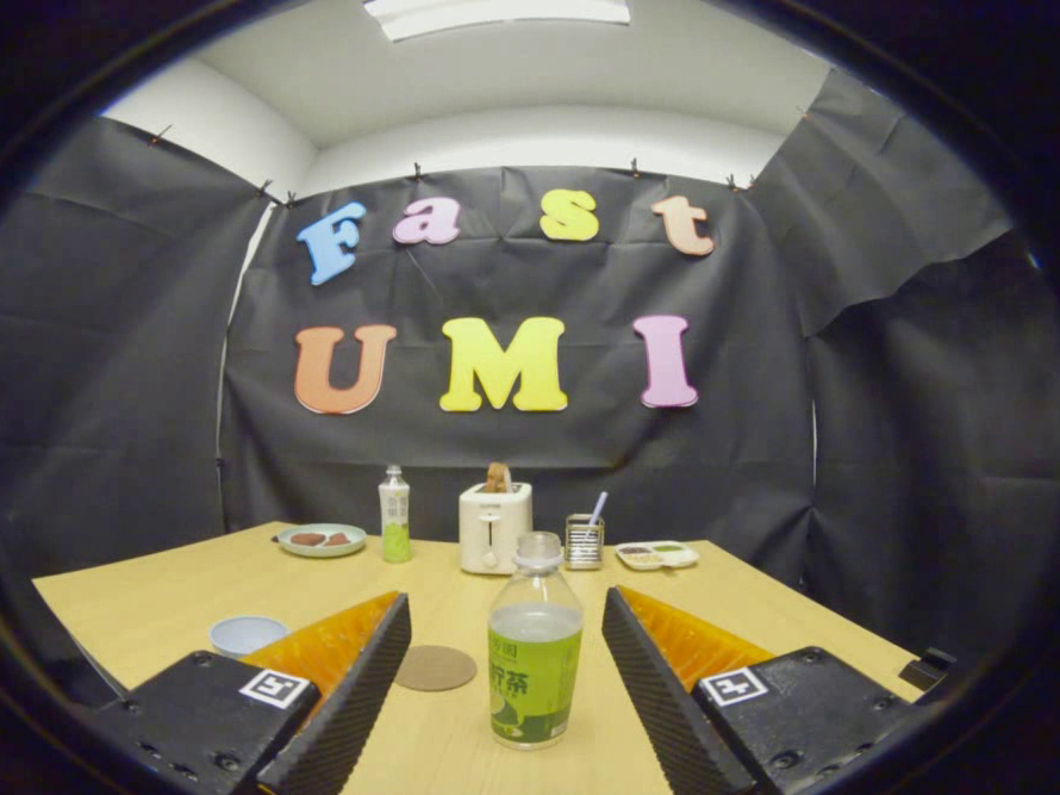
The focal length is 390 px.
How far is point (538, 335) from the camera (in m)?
0.957
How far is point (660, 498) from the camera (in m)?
0.886
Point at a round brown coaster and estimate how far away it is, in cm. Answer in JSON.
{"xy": [437, 669], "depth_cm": 31.2}
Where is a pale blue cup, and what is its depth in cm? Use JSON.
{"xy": [247, 633], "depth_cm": 25.4}
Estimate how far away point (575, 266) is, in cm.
96.0
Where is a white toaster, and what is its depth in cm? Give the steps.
Position in the image: (494, 527)
Edge pixels: (459, 529), (531, 529)
Size in the image = 531 − 459 = 72 px
Physical size ≈ 12.4 cm
Depth = focal length × physical size / size in the image = 390 × 12.4 / 72 = 67.2 cm
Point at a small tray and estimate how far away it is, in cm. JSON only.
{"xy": [656, 553], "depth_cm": 64.5}
